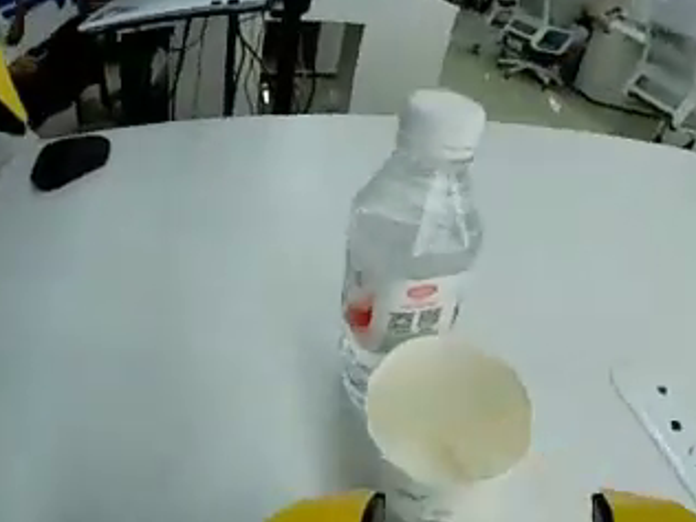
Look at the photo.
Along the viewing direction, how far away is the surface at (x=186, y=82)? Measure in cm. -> 179.1 centimeters
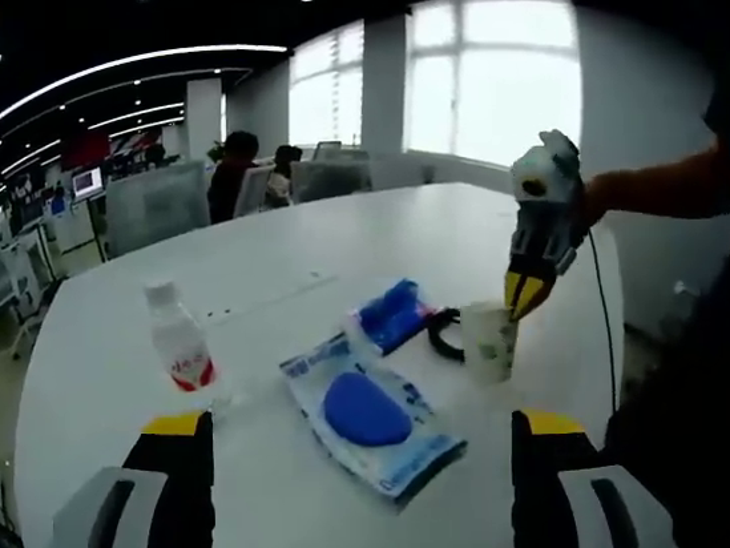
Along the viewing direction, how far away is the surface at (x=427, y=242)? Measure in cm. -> 74.0 centimeters
